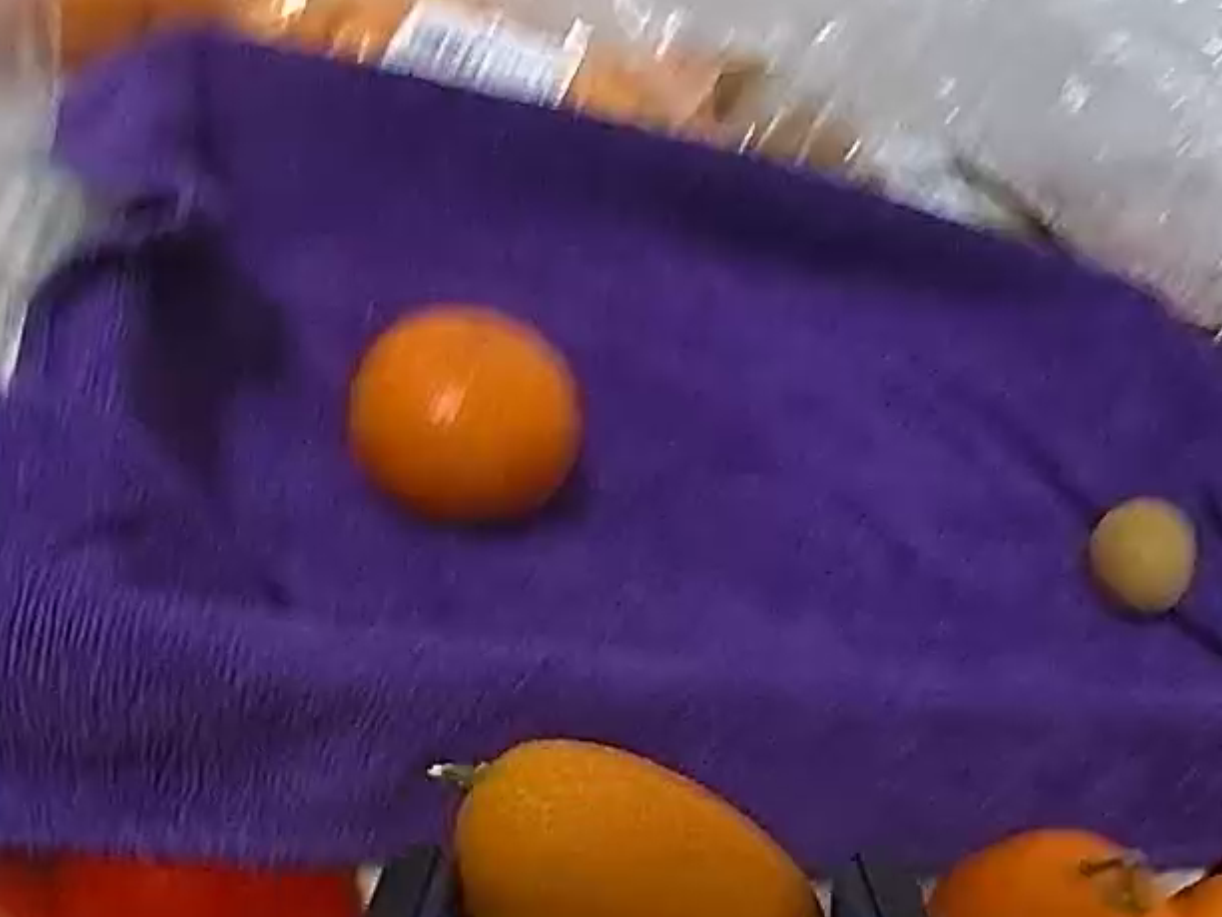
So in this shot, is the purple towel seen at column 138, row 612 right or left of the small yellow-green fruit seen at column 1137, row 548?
left
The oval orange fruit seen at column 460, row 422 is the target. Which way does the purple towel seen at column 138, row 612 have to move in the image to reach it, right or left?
right
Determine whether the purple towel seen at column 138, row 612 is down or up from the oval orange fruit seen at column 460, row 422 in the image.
down
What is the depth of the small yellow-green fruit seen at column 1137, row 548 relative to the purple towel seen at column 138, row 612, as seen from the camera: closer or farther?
farther
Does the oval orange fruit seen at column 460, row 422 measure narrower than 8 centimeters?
yes
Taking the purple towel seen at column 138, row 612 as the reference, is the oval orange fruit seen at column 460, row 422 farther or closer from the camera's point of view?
farther
